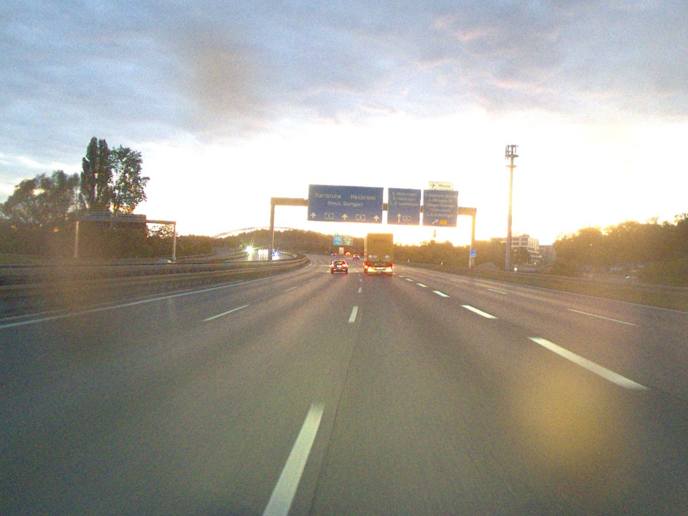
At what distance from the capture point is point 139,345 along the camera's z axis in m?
13.6

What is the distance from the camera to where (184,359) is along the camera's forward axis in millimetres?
11731

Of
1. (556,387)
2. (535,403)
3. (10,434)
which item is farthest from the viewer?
(556,387)

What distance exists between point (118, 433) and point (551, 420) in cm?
408

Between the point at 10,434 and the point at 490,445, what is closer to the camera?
the point at 490,445

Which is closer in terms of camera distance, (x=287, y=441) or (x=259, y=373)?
(x=287, y=441)

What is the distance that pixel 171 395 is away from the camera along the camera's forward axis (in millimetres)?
8570

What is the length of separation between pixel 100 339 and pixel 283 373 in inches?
222

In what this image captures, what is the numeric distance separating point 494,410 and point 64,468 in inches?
165

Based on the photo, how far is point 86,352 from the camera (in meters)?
12.6

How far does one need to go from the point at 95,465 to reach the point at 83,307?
18.8 metres

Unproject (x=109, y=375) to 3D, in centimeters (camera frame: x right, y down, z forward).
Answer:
(-308, 148, 1009)

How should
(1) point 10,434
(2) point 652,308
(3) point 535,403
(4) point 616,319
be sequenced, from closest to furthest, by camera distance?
(1) point 10,434
(3) point 535,403
(4) point 616,319
(2) point 652,308

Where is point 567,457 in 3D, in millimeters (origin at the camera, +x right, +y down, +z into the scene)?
(1770, 1509, 5907)

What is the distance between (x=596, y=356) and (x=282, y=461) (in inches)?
315

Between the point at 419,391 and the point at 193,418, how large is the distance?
280 centimetres

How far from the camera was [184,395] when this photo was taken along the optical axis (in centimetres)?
868

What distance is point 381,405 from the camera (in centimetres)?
808

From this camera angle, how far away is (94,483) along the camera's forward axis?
528 centimetres

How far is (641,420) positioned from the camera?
7360 mm

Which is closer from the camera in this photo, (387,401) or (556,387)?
(387,401)

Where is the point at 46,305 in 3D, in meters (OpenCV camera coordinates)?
(-9.37, 1.42, 24.21)

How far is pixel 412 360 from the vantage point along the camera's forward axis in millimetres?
11628
